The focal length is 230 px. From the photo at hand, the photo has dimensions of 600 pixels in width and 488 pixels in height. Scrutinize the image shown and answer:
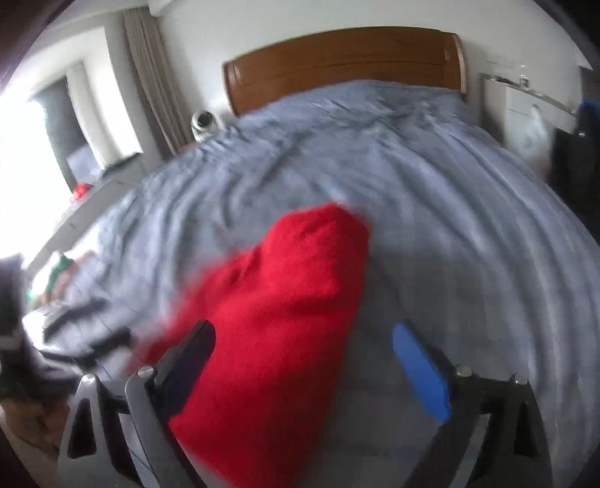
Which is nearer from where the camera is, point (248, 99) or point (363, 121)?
point (363, 121)

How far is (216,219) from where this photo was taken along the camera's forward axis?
0.39m

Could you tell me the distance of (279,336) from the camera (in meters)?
0.16

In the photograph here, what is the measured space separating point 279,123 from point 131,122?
172.3cm

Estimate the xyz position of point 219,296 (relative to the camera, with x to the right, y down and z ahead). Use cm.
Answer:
(-8.8, 4.1, 22.8)

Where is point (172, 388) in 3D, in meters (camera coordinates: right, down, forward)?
(-0.049, 0.049, 0.065)

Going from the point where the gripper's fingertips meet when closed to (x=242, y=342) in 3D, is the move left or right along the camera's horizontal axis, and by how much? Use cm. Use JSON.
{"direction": "left", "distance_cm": 4.7}

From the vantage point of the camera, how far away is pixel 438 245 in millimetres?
237

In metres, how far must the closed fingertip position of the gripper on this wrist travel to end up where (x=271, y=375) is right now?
0.04

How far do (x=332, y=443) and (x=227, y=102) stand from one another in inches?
91.04

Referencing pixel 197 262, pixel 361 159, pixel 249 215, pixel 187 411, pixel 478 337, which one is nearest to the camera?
pixel 187 411

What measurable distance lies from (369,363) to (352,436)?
0.06 m

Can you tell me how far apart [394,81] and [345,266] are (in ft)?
5.00

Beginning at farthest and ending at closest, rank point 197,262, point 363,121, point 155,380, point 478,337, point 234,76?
point 234,76 → point 363,121 → point 197,262 → point 478,337 → point 155,380

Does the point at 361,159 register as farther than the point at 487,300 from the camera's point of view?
Yes

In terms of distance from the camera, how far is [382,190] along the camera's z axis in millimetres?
342

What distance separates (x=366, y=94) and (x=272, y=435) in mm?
1309

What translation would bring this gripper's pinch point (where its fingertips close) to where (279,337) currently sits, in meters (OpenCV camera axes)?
(-0.018, 0.021, 0.028)

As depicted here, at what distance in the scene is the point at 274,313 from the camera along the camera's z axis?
7.05 inches

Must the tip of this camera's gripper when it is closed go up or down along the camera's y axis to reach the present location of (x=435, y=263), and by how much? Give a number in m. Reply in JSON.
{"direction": "up", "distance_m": 0.030}

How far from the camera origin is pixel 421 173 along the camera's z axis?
36.4 cm

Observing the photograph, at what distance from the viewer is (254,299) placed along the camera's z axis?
0.637 ft

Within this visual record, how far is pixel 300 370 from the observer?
0.447 feet

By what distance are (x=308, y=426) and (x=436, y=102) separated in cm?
137.5

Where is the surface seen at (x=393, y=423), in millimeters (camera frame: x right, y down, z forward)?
(66, 123, 128)

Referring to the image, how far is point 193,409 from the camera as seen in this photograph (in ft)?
0.37

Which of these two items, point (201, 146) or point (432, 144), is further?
point (201, 146)
